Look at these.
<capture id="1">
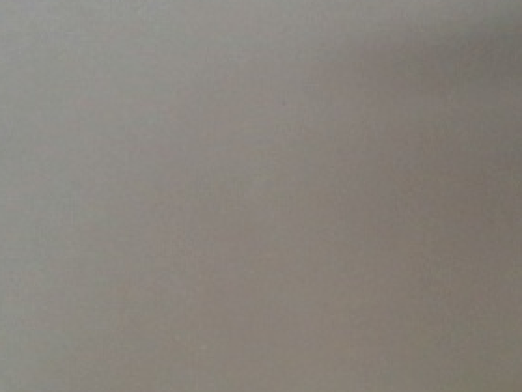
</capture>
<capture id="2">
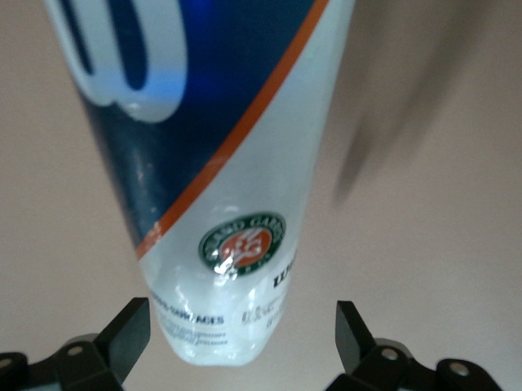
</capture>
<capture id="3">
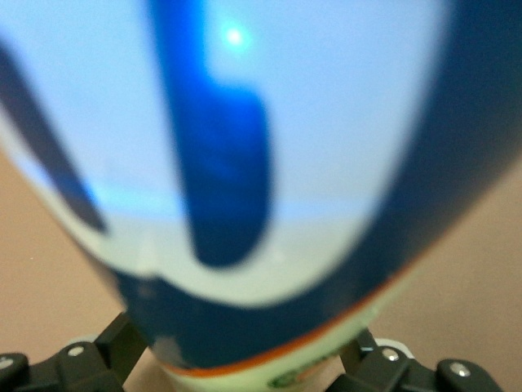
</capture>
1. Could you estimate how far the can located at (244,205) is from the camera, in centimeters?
~13.9 centimetres
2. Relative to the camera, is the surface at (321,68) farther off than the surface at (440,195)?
no
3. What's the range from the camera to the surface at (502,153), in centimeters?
~19.8 centimetres
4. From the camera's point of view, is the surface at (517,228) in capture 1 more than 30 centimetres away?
yes
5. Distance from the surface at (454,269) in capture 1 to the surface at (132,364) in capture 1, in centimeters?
~28.9 centimetres
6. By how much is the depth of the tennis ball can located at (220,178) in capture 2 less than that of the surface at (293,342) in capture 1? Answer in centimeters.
52.9 centimetres
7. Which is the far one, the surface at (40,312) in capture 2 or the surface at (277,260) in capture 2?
the surface at (40,312) in capture 2
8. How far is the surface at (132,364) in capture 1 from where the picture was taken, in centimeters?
~64.1 centimetres
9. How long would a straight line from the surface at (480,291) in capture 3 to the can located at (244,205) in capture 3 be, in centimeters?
~17.6 centimetres
